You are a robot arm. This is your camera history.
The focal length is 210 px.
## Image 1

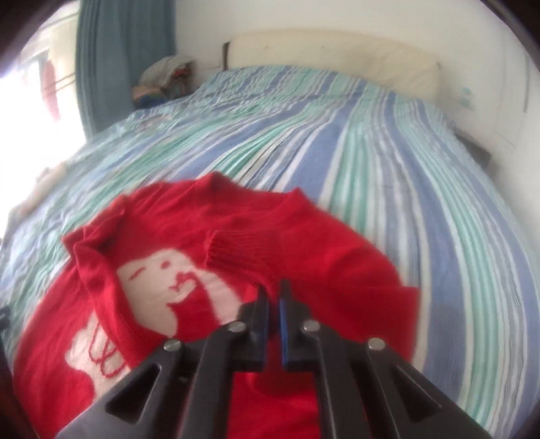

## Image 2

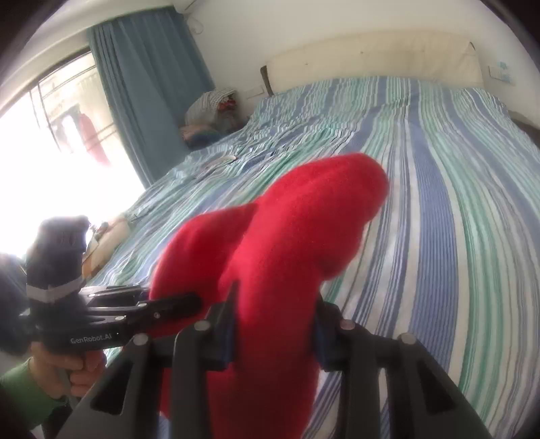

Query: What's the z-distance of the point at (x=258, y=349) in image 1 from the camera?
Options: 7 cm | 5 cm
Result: 7 cm
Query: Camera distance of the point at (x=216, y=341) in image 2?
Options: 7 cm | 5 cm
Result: 7 cm
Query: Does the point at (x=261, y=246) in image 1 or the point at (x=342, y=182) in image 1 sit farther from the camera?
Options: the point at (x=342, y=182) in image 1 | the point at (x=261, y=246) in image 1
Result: the point at (x=342, y=182) in image 1
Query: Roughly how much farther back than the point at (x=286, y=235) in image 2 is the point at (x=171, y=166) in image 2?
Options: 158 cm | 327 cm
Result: 158 cm
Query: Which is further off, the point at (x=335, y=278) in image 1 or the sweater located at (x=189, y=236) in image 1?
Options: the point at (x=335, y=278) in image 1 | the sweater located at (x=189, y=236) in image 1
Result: the sweater located at (x=189, y=236) in image 1
